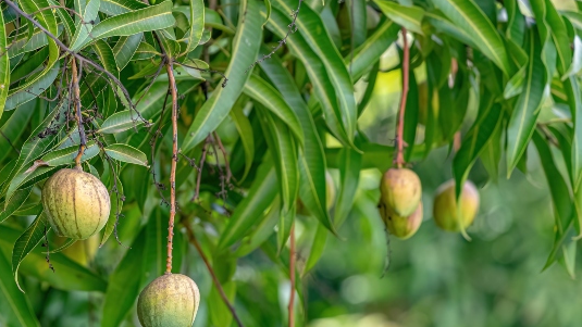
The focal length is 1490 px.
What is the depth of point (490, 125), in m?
1.794
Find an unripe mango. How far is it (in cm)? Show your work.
Location: (76, 203)
Edges: (52, 175), (98, 230)
Size in the image = √((98 − 52)² + (230 − 175)²) = 72 px
Real size ≈ 6.9 cm
Distance = focal length × real size ÷ size in the image = 1490 × 6.9 ÷ 72 = 142.8 cm
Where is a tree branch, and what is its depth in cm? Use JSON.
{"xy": [224, 296], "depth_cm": 184.0}
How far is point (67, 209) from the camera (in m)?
1.431
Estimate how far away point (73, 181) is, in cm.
143.1
